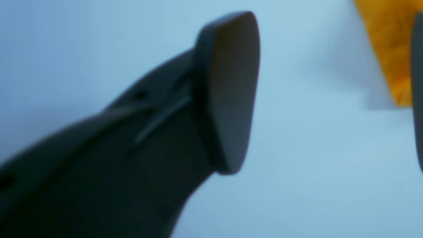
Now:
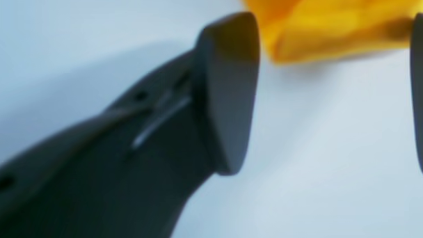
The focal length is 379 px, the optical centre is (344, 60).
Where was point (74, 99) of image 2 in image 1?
[318, 124]
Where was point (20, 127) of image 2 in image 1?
[289, 137]
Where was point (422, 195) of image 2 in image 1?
out of view
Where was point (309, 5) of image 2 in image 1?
out of view
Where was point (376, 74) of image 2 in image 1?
out of view
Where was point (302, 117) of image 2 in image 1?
out of view
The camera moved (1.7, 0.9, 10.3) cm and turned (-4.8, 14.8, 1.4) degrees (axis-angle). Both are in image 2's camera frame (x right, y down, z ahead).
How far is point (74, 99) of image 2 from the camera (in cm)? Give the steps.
In image 1: (318, 124)
Lens distortion: small
Corrected for the turn = (318, 124) rotated by (4.8, -14.8, -1.4) degrees = (218, 96)
Shift in x = 218 - 74 = 144 px
Pixels from centre = 218 - 344 = -126 px
Depth = (focal length · move right - pixels from centre · move ahead) / shift = (379 · 1.7 - (-126) · 10.3) / 144 = (644.3 - (-1297.8)) / 144 = 1942.1 / 144 = 13.5 cm
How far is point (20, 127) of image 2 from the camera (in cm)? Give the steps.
In image 1: (289, 137)
Lens distortion: too large to triangulate
Depth by eye ≈ 13.4 cm
